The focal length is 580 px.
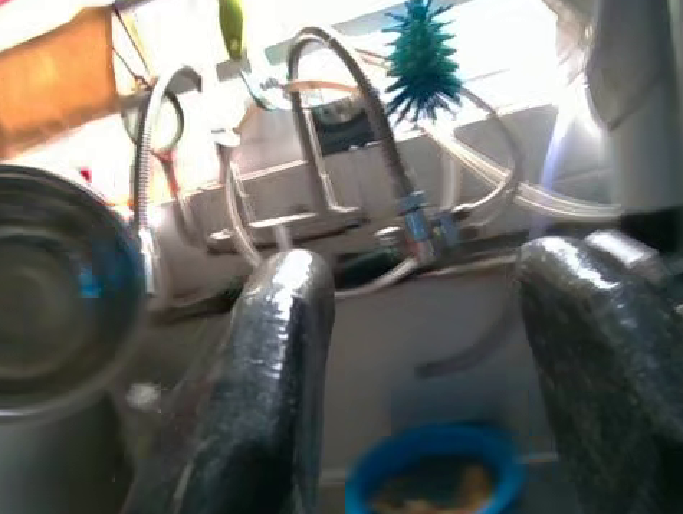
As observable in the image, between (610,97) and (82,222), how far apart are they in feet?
1.202

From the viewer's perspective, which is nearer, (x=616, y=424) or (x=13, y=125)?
(x=616, y=424)

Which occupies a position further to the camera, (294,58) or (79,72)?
(79,72)

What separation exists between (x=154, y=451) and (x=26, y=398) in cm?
31.3

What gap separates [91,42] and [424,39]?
0.446 metres

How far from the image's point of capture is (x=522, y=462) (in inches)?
21.75

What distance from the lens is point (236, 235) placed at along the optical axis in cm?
59.7

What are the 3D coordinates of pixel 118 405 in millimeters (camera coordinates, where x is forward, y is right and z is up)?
(672, -267, -176)

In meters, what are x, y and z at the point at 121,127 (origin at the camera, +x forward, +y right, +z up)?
(0.682, -0.265, 0.156)

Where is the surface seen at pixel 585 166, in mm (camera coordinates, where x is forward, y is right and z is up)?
(527, 226, 85)

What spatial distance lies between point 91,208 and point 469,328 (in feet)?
1.175

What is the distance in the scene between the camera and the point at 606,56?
1.282 ft

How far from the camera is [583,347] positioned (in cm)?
7.2

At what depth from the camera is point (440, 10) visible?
0.409m

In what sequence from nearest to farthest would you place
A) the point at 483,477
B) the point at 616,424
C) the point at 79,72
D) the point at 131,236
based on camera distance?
the point at 616,424 → the point at 131,236 → the point at 483,477 → the point at 79,72

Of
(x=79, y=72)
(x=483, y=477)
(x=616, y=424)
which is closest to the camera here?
(x=616, y=424)

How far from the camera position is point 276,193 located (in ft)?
2.108

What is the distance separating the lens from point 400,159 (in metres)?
0.403

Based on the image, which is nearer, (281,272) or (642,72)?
(281,272)

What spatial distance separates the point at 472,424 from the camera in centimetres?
57.1

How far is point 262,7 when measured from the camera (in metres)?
0.572

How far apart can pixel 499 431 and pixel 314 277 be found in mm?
533

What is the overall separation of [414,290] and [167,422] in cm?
50.7
